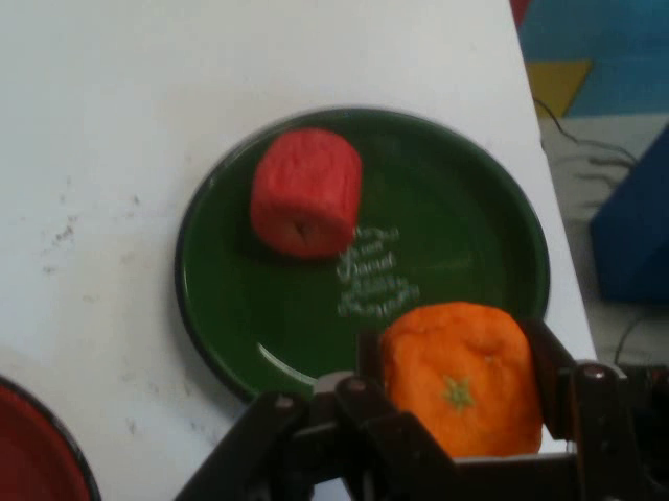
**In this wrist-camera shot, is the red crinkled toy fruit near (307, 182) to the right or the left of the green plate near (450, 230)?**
left

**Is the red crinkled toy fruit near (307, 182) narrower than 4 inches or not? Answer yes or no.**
Yes

